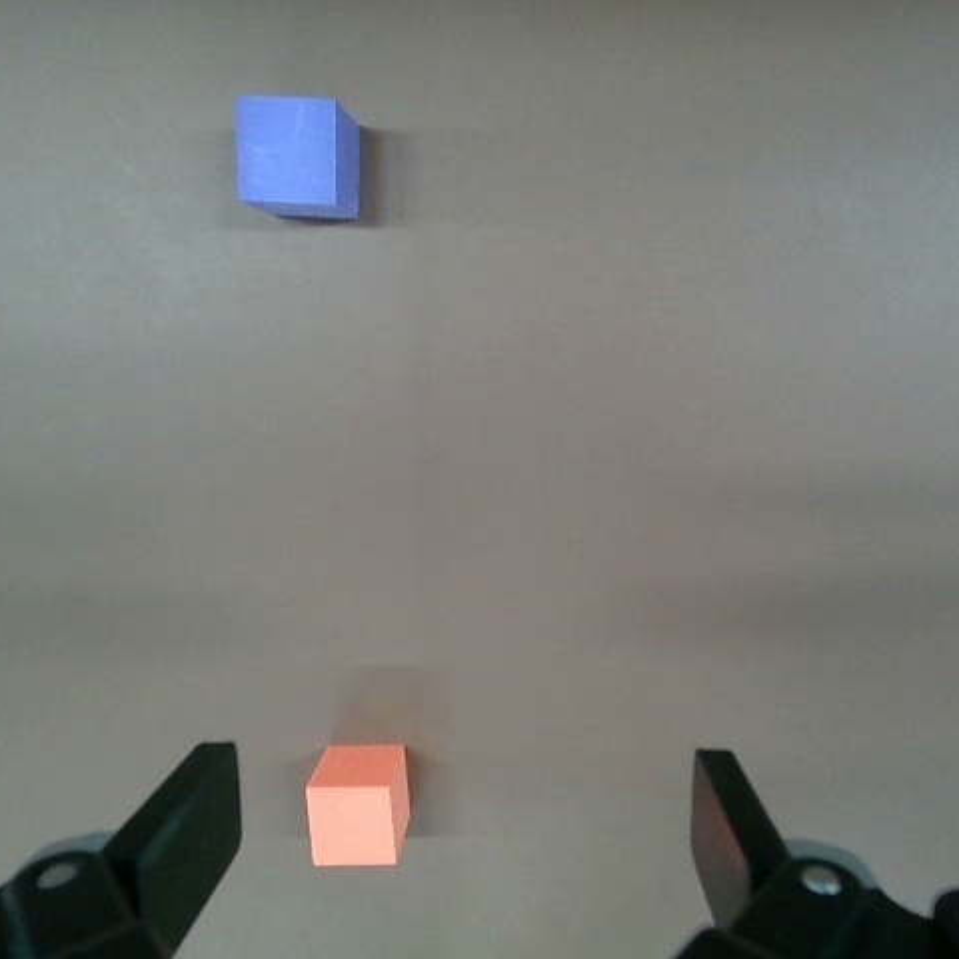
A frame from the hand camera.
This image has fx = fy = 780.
Which is nearer to bumping into the top border of the picture: the blue block @ <294, 140> or the orange block @ <356, 790>?
A: the blue block B: the orange block
A
In a per-half count of items, which half's total, left or right, does the blue block @ <294, 140> not add to?
A: right B: left
A
